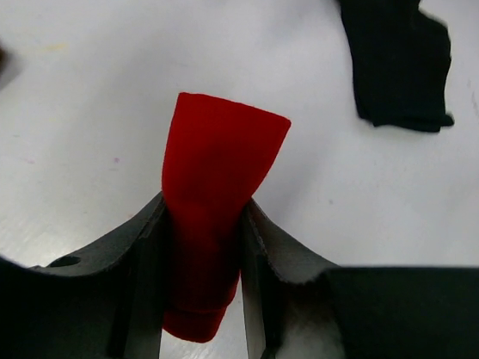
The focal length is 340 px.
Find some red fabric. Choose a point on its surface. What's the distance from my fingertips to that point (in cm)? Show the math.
Where the fingertips would meet: at (206, 199), depth ≈ 14.9 cm
Red fabric: at (224, 142), depth ≈ 11.9 cm
Ahead = object depth - fingertip depth = 11.9 - 14.9 = -3.0 cm
Right of the fingertips ≈ 0.7 cm
Down from the fingertips ≈ -2.4 cm
Total distance = sqrt(ahead^2 + right^2 + down^2) = sqrt((-3.0)^2 + 0.7^2 + (-2.4)^2) = 3.9 cm
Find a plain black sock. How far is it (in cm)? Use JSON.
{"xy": [399, 46], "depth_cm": 29.9}
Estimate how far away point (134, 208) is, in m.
0.23
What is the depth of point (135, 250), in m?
0.09
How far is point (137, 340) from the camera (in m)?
0.09
